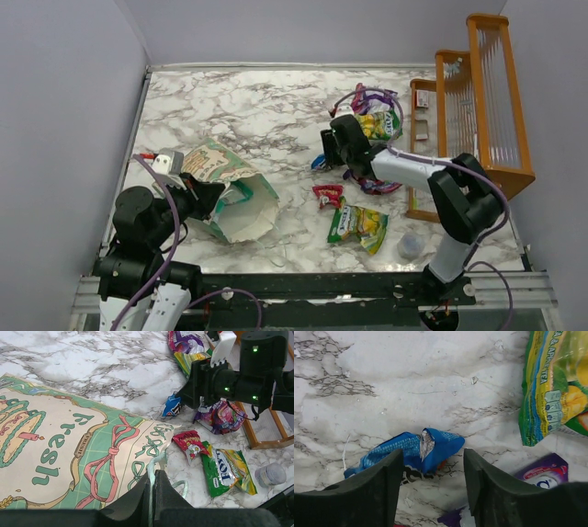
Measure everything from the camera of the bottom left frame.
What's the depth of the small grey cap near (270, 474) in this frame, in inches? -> approximately 20.9 inches
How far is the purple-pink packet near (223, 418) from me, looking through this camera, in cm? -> approximately 53.2 centimetres
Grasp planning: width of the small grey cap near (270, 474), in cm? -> approximately 7.5 centimetres
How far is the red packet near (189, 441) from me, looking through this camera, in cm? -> approximately 46.7 centimetres
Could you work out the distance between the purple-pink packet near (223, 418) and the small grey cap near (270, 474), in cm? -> approximately 19.7 centimetres
